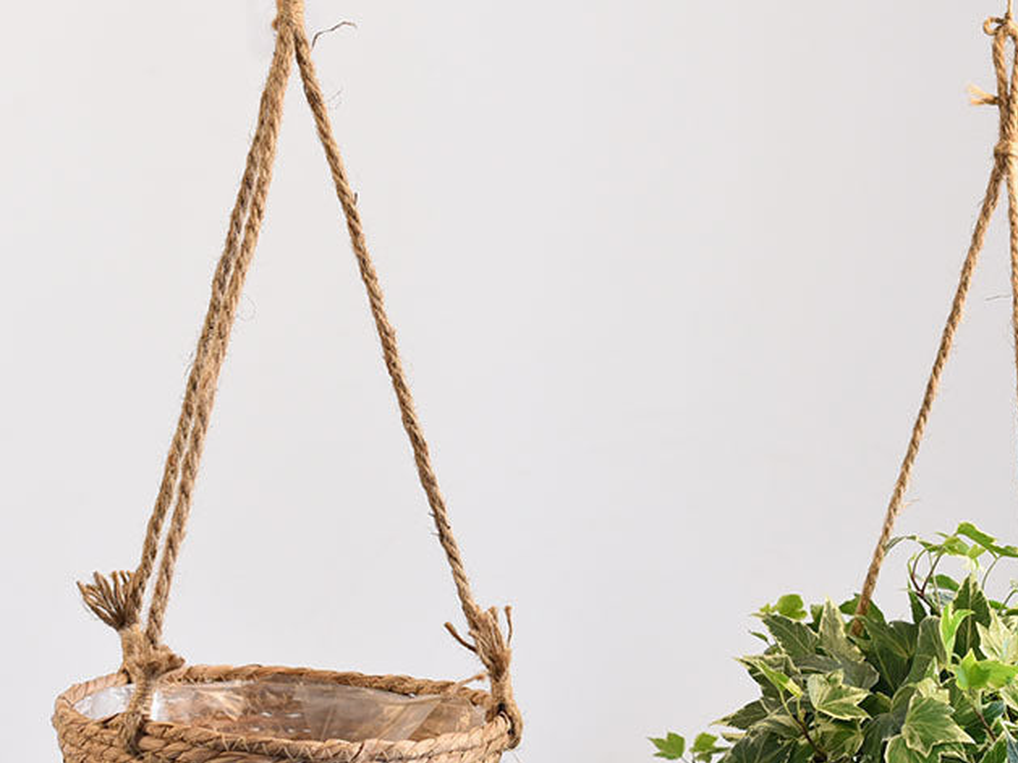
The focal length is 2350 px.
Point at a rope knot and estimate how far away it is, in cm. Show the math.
Pixel: (1010, 86)
Endpoints: (1009, 10), (1012, 161)
Span in pixels = √((1012 - 1009)² + (161 - 10)²) = 151 px
True span ≈ 8.7 cm
Depth = focal length · true span / span in pixels = 2350 · 8.7 / 151 = 135.4 cm
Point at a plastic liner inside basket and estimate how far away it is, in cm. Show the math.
Pixel: (296, 710)
Endpoints: (76, 703), (484, 716)
Span in pixels = √((484 - 76)² + (716 - 703)²) = 408 px
True span ≈ 24.1 cm
Depth = focal length · true span / span in pixels = 2350 · 24.1 / 408 = 138.8 cm
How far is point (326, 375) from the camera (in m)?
1.805
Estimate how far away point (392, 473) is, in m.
1.834
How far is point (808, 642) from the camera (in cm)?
133.7
